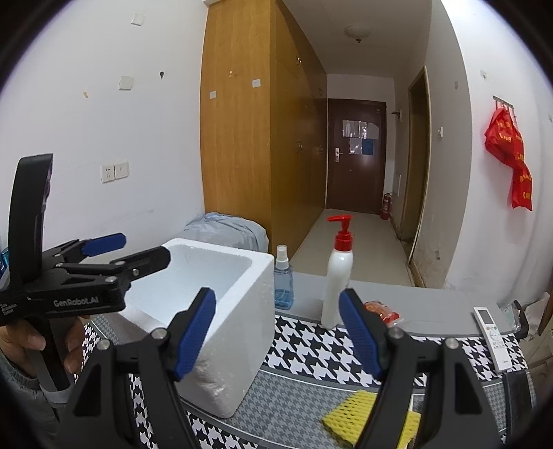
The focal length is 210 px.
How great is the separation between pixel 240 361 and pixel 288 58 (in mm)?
1957

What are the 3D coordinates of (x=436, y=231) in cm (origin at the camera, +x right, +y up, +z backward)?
(125.1, 2.6, -132.4)

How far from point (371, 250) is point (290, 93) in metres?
1.861

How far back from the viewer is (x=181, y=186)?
54.57 inches

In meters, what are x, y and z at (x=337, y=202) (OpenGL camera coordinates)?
(1.116, 0.591, -3.748)

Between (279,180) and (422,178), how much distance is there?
6.133ft

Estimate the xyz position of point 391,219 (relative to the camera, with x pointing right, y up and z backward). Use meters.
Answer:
(1.886, 0.253, -3.128)

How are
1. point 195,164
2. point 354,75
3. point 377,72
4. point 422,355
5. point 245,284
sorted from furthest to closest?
point 354,75, point 377,72, point 195,164, point 245,284, point 422,355

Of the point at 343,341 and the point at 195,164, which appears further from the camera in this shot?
the point at 195,164

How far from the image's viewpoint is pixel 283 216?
5.719ft

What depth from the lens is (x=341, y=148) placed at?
3376 millimetres

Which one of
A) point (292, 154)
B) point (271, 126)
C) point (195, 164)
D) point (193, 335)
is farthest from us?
point (292, 154)

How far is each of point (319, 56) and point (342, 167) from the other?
1.978 metres

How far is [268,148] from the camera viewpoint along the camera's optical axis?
130.7 centimetres

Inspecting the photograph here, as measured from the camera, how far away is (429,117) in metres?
1.321

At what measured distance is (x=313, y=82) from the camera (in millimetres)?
2139

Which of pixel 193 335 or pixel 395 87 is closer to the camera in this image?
pixel 193 335

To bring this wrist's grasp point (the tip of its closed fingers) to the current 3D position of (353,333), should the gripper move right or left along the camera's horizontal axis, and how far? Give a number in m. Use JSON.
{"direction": "right", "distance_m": 0.036}

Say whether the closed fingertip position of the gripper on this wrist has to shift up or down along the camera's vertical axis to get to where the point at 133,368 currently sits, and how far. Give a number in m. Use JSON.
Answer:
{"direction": "down", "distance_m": 0.018}

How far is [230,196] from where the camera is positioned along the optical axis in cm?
154.8

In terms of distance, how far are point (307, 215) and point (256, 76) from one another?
174.5 cm

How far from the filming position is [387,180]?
3269 mm

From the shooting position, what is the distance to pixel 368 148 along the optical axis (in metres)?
3.200

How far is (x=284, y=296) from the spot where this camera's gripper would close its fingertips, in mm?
284

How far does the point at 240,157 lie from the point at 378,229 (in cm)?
235.2

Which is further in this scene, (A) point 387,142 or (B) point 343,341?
(A) point 387,142

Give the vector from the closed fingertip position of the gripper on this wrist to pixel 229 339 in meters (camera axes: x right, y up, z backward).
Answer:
(-0.044, -0.059, -0.045)
